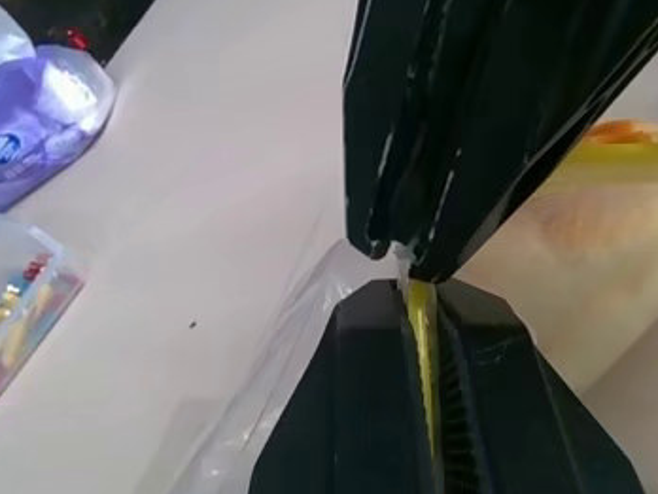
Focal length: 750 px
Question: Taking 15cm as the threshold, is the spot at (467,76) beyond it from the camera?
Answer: Nope

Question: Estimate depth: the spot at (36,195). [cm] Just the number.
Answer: 57.4

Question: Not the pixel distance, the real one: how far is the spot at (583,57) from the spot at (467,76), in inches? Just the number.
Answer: 0.4

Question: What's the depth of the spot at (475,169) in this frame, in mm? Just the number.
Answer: 78

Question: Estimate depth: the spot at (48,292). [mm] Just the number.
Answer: 414

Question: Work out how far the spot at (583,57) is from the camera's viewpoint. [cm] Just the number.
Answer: 7.2

